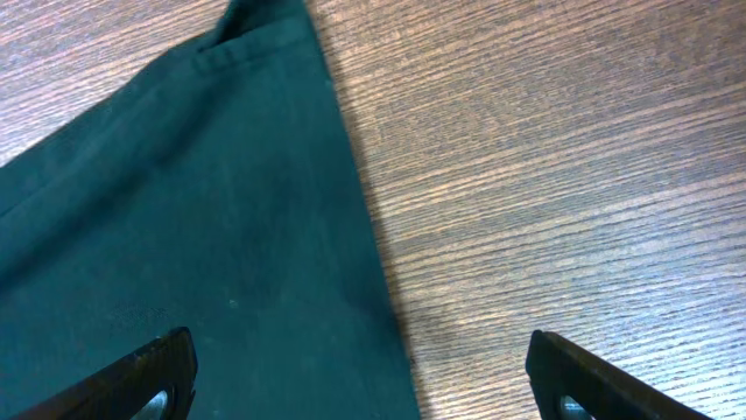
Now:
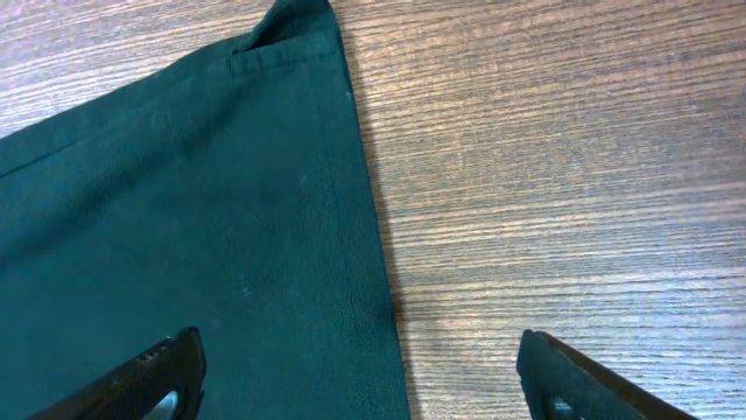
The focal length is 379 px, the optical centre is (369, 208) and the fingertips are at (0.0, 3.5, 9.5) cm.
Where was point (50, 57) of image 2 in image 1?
out of view
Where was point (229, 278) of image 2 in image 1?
[214, 291]
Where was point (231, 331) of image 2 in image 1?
[224, 346]
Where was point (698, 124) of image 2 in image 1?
[600, 58]
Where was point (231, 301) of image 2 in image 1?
[219, 314]
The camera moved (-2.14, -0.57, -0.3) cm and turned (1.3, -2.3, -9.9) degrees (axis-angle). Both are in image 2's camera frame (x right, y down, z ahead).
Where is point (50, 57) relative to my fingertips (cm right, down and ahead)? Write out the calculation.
In image 1: out of view, so can't triangulate
Estimated depth ~ 19.5 cm
Right of the camera ~ -16.6 cm
Down from the camera ~ -7.9 cm
Offset = (right, down, depth) - fingertips = (-16.6, -7.9, 19.5) - (0.0, 3.5, 9.5) = (-16.6, -11.4, 10.0) cm
Is that point where the fingertips would close? no
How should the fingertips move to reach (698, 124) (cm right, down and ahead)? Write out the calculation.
In image 1: (600, 58)
Lens distortion: small
Corrected for the turn = (600, 58) rotated by (-1.3, 2.3, 9.9) degrees = (642, 108)
Parallax in x = 642 - 698 = -56 px
Pixels from centre = 642 - 369 = 273 px
Depth = (focal length * move right - pixels from centre * move ahead) / parallax = (379 * (-2.14) - 273 * (-0.3)) / (-56) = (-811.06 - (-81.9)) / (-56) = -729.16 / (-56) = 13.0 cm
Right of the camera ~ 11.5 cm
Down from the camera ~ -2.9 cm
Offset = (right, down, depth) - fingertips = (11.5, -2.9, 13.0) - (0.0, 3.5, 9.5) = (11.5, -6.4, 3.5) cm
Is that point where the fingertips would close? no
